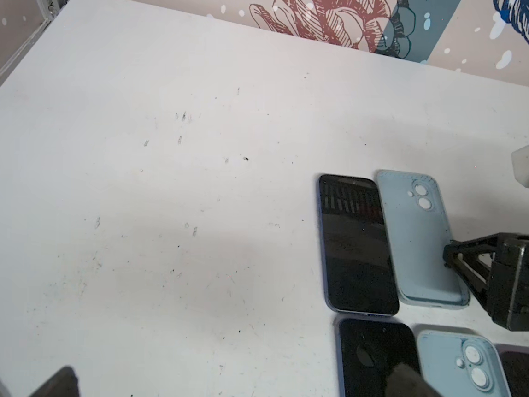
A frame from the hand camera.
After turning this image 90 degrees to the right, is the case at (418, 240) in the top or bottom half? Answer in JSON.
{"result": "bottom"}
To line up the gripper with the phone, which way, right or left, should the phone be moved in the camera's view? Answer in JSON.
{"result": "left"}
